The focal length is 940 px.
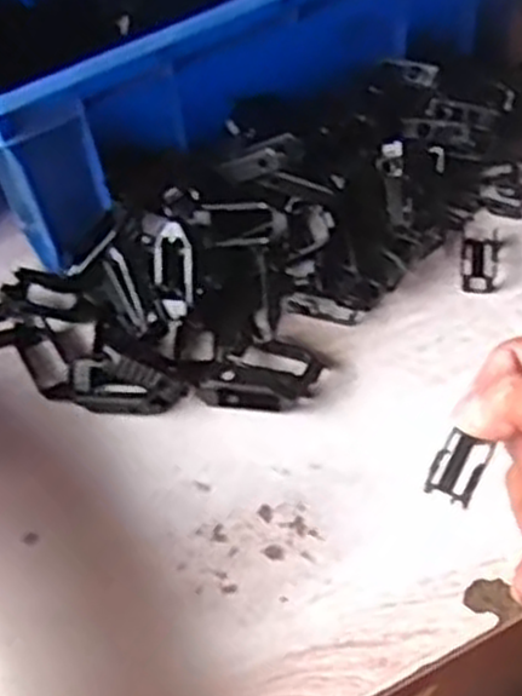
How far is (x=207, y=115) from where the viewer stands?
19.83 inches

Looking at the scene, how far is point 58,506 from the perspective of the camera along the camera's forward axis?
0.447m

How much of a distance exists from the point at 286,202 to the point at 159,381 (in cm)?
11.6

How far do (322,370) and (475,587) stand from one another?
13.4 cm

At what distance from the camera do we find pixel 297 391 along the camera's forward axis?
46.1 centimetres

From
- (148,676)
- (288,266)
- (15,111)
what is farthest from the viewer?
(288,266)

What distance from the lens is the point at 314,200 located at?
48.8cm

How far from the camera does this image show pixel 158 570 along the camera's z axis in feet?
1.388

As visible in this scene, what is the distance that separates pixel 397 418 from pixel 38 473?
0.177 metres

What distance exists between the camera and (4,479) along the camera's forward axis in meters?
0.459

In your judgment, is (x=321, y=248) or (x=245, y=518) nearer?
(x=245, y=518)

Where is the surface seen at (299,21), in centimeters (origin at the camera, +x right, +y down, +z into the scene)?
(2.0, -17.2, 49.9)

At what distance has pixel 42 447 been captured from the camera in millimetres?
466

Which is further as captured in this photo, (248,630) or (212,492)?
(212,492)

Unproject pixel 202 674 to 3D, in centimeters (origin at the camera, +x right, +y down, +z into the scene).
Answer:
(-2.4, 13.7, 39.4)

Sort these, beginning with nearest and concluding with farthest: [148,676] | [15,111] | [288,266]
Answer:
[148,676], [15,111], [288,266]

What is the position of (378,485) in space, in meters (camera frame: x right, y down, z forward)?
(0.054, 0.064, 0.437)

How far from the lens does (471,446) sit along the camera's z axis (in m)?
0.388

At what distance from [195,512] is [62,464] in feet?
0.234

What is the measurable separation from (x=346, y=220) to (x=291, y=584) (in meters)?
0.188

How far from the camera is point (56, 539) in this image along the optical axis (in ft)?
1.437

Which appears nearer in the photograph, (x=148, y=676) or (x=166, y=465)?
(x=148, y=676)

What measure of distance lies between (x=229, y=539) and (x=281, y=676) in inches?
2.66
